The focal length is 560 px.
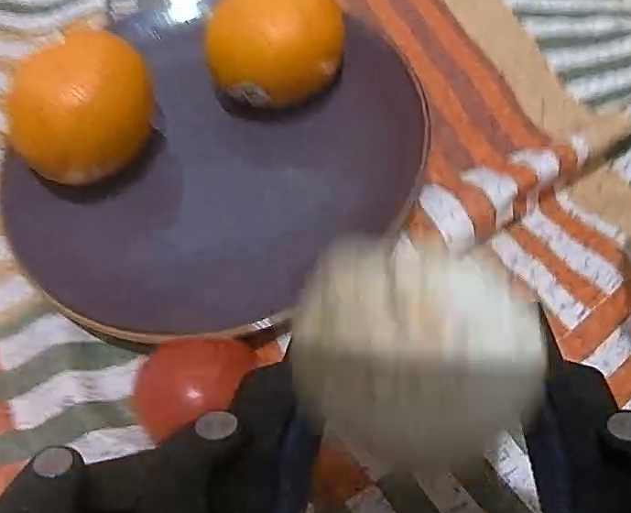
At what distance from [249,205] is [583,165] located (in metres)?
0.150

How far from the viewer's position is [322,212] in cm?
22.6

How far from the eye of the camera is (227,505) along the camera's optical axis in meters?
0.073

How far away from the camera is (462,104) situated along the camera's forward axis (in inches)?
10.09

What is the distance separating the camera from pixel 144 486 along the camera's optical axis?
0.072 m

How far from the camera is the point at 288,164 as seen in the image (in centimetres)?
24.2

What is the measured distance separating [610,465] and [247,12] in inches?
8.54

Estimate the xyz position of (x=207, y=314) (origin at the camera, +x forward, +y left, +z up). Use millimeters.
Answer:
(196, 38, -21)

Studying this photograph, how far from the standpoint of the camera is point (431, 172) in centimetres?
23.5

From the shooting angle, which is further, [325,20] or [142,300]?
[325,20]

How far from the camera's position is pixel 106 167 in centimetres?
22.0

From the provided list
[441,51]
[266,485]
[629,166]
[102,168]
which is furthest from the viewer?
[441,51]

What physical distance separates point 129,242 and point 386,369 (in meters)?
0.159

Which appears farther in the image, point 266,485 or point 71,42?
point 71,42

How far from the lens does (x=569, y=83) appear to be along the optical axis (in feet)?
0.886

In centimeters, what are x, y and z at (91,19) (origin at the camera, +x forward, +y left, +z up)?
(28.8, 13.6, 12.9)

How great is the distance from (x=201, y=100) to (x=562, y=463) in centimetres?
23.1
